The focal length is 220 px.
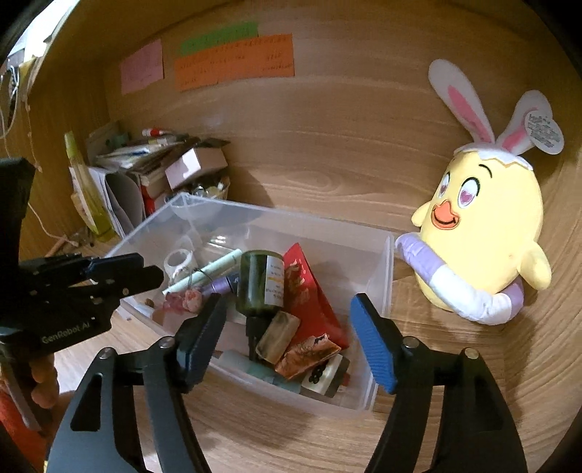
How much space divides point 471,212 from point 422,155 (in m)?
0.13

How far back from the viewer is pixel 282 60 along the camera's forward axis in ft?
0.73

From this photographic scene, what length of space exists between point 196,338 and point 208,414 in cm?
13.0

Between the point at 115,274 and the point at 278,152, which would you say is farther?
the point at 278,152

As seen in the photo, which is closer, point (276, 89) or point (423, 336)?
point (423, 336)

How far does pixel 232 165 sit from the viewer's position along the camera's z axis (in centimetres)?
34.8

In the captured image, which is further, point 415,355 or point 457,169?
point 457,169

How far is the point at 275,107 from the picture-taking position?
0.27 metres

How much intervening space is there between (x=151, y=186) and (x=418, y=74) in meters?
0.40

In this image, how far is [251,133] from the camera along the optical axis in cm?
30.4

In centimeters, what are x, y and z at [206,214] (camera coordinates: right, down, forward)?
(-10.2, -3.5, 26.9)

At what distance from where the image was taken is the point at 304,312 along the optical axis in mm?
170

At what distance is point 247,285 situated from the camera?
18.2 cm

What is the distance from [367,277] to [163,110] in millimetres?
432

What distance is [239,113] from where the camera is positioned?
0.946 ft

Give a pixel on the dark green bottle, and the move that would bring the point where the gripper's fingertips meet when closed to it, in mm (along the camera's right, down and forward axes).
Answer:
(259, 288), offset (-23, 1, 49)

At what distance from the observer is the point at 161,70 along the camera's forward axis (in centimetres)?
26.5

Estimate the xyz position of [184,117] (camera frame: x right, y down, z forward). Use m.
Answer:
(-0.177, -0.214, 0.317)

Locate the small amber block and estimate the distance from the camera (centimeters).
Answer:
[278, 337], 15.5 centimeters
